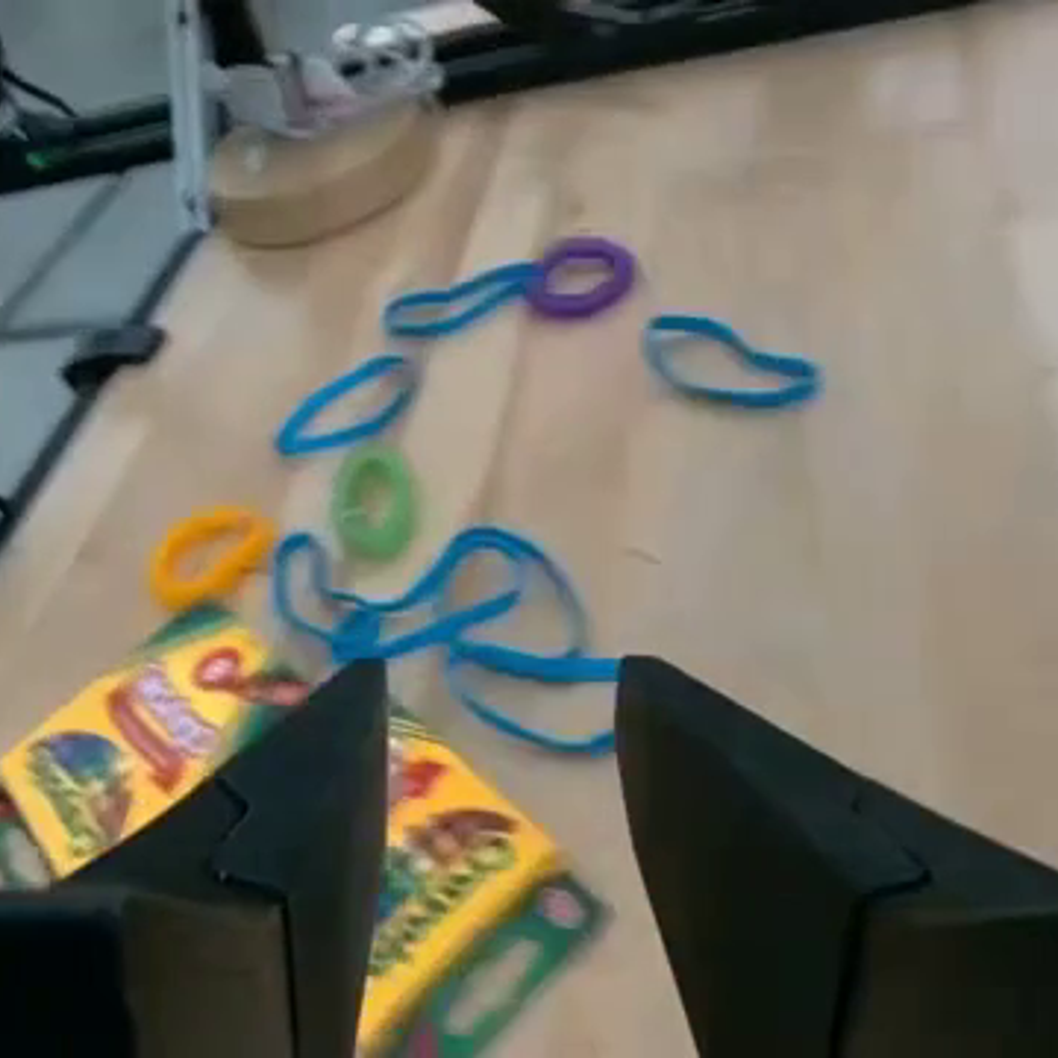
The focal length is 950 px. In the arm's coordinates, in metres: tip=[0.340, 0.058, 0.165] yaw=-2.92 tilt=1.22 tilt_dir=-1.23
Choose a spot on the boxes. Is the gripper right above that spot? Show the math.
Boxes: at (456, 871)
Going straight down, the gripper lands: below the picture
Gap right in the picture ≈ -0.044 m
Gap up in the picture ≈ 0.063 m
Picture right, in the arm's axes = (cos(yaw), sin(yaw)) = (cos(-2.92), sin(-2.92)) = (-0.976, -0.220)
Picture up, in the arm's axes = (-sin(yaw), cos(yaw)) = (0.220, -0.976)
Move = gap right × picture right + gap up × picture up = -0.044 × (-0.976, -0.220) + 0.063 × (0.220, -0.976) = (0.057, -0.052) m
Goal = tip + move = (0.340, 0.058) + (0.057, -0.052) = (0.397, 0.006) m
Distance to move = √(0.057² + (-0.052)²) = 0.077 m
Lined up (within 0.02 m)? 0.077 ≥ 0.02, so no
